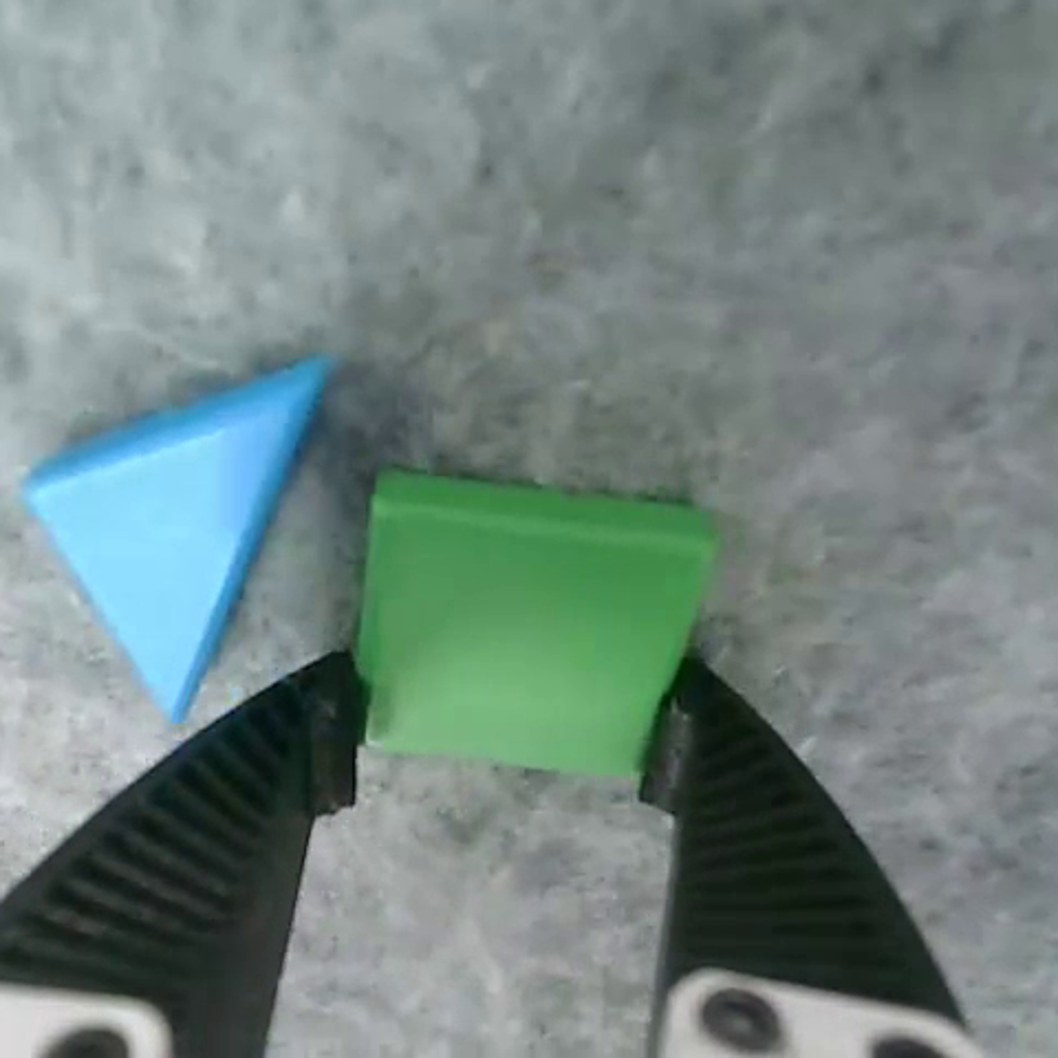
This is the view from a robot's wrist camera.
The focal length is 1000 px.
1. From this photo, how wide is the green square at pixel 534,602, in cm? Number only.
3
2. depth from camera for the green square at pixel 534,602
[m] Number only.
0.10
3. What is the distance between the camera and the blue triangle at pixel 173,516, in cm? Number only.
10
